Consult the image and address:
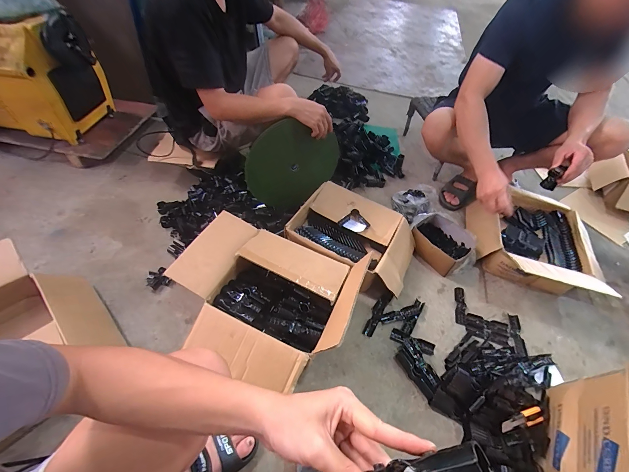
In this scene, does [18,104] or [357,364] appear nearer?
[357,364]

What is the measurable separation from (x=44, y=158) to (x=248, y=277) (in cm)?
107.2

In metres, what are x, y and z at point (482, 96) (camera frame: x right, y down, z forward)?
(0.532, -0.443, 0.902)

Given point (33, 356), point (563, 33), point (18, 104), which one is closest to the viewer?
point (33, 356)

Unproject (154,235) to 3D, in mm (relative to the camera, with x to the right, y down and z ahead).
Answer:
(-565, -3, 1004)

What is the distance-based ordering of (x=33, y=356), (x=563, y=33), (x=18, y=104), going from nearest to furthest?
(x=33, y=356)
(x=563, y=33)
(x=18, y=104)

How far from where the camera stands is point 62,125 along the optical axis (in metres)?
1.09

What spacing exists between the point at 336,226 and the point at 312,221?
9.4 centimetres

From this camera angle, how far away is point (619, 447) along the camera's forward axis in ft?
1.74

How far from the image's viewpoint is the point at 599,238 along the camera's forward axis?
3.779 ft

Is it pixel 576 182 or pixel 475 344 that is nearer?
pixel 475 344

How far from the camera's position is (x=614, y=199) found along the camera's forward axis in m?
1.26

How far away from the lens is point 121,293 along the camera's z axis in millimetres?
856

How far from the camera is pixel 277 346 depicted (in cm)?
69.0

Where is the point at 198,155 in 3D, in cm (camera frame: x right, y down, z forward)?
(-45.3, -31.6, 111.3)

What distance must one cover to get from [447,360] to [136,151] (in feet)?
4.74

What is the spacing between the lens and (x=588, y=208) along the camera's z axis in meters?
1.27

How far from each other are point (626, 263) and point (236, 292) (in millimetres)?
1463

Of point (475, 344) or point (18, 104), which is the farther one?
point (18, 104)

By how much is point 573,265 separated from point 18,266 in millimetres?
1678

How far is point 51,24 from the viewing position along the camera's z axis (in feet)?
3.12

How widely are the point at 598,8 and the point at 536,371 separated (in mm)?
1070

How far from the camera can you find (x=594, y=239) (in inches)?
45.54
